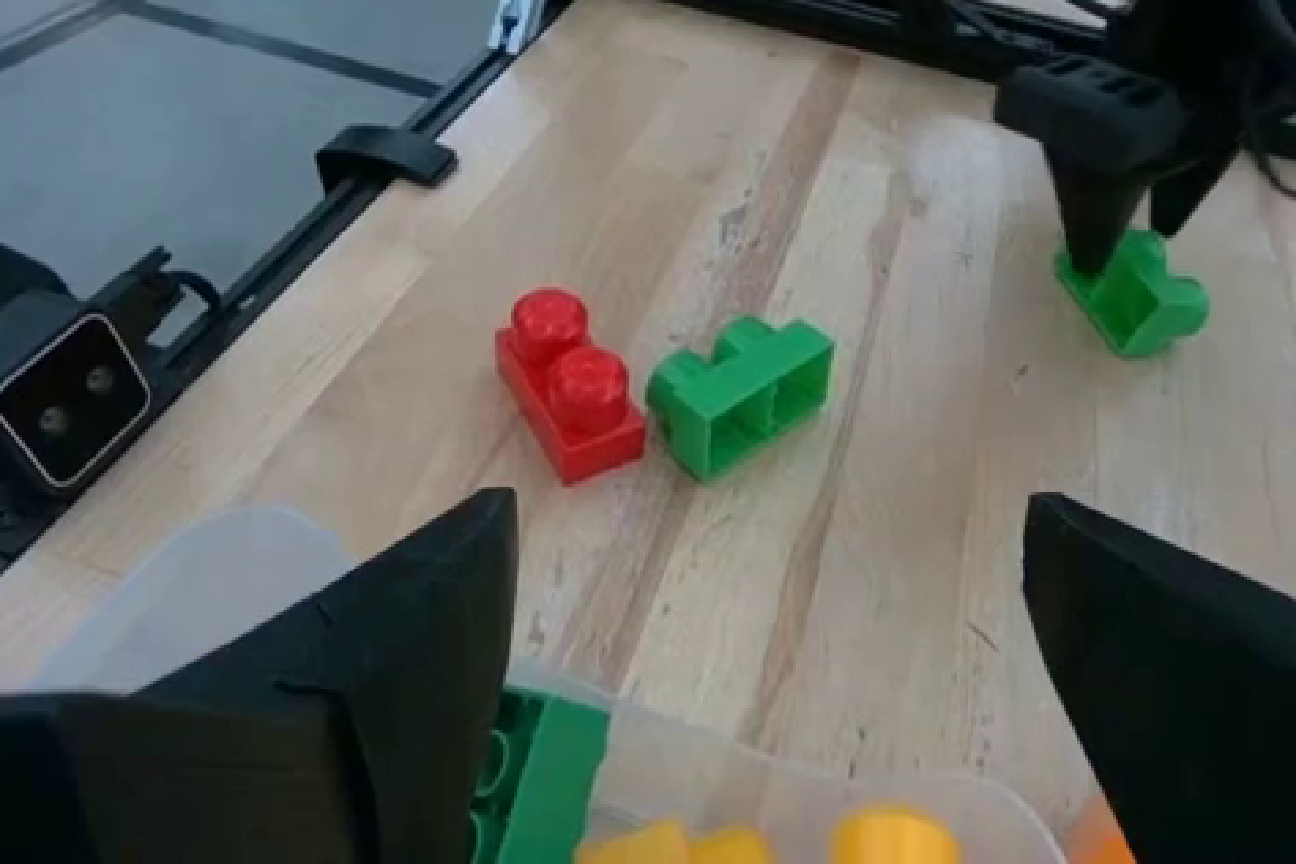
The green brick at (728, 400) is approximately 4.2 centimeters in width.
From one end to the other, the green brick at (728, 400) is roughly 6.7 centimeters.
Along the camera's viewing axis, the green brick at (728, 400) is 29.3 centimeters out.
